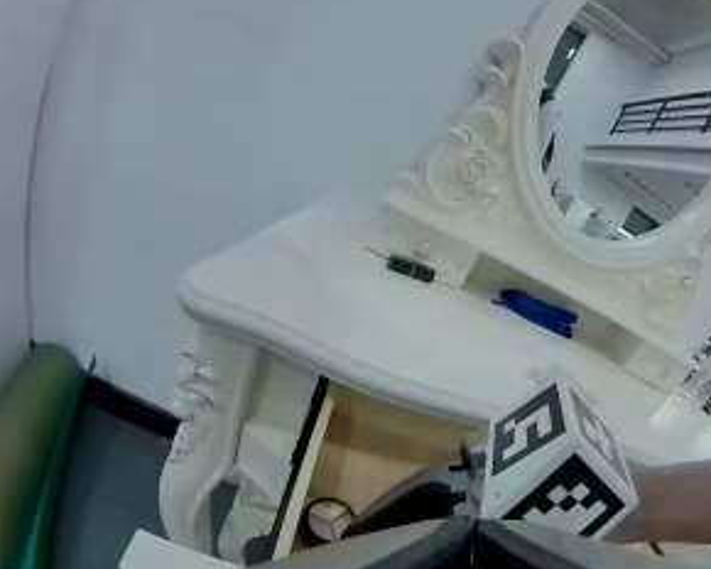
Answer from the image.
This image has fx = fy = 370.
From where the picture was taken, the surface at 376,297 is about 0.448 metres away.
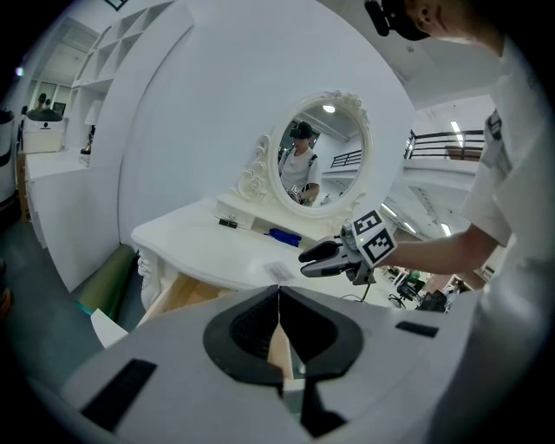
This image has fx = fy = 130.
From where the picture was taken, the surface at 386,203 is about 3.991 metres away.
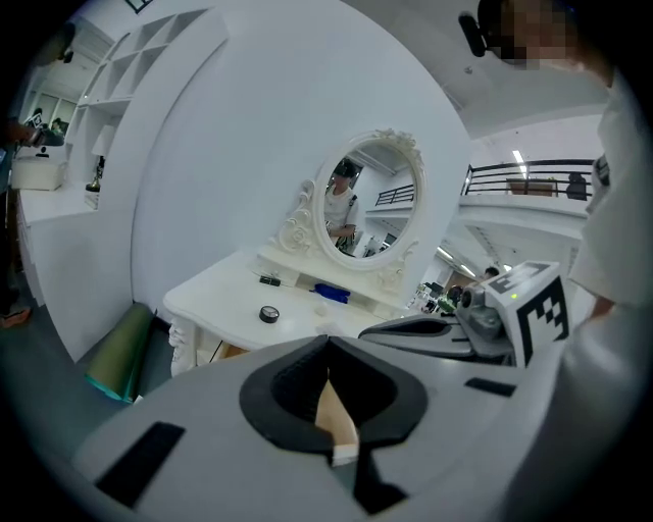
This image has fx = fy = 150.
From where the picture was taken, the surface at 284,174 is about 0.605 metres away.
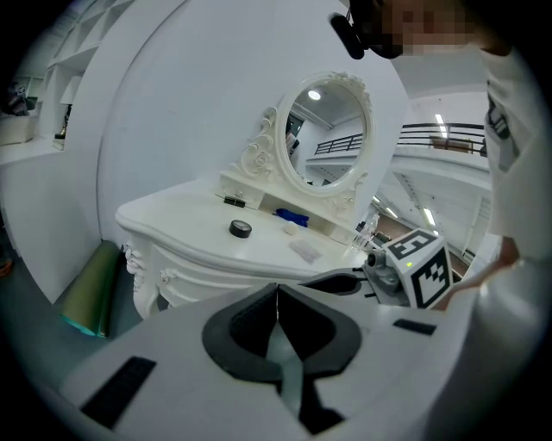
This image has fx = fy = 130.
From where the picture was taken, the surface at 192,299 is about 0.212 metres away.
